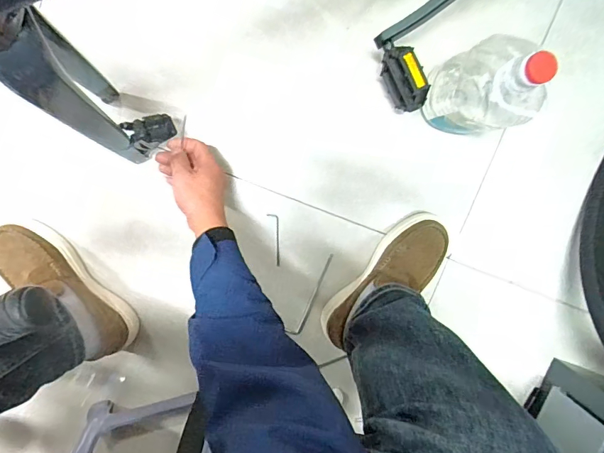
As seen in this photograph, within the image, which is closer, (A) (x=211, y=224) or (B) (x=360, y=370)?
(B) (x=360, y=370)

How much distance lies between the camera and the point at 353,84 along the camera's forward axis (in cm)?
68.5

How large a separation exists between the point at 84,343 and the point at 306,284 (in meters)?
0.360

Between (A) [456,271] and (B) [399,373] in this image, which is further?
(A) [456,271]

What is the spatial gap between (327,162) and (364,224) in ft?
0.415

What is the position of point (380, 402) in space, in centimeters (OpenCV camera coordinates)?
(7.2, 16.3, 38.7)

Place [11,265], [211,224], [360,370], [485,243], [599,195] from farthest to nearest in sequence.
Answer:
1. [485,243]
2. [599,195]
3. [11,265]
4. [211,224]
5. [360,370]

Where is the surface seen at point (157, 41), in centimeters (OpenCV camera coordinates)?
(-22.5, -28.8, 64.9)

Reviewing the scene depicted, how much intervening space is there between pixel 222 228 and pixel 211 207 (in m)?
0.035

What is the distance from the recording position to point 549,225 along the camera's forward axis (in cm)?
79.3

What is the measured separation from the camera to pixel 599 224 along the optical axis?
697 millimetres

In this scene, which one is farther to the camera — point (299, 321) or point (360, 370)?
point (299, 321)

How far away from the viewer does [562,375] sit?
0.740 m

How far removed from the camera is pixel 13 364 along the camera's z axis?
1.624ft

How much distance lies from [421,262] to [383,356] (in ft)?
0.856

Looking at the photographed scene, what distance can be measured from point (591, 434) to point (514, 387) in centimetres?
19.6

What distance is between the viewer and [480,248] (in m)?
0.972

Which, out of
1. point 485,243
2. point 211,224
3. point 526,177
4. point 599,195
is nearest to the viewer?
point 211,224

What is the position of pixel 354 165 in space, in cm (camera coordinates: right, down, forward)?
(9.0, -10.6, 72.0)

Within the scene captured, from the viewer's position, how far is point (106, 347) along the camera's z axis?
65.2cm

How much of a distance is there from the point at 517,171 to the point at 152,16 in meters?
0.736

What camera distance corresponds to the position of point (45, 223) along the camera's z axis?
0.684 m

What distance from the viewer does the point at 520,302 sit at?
858 millimetres
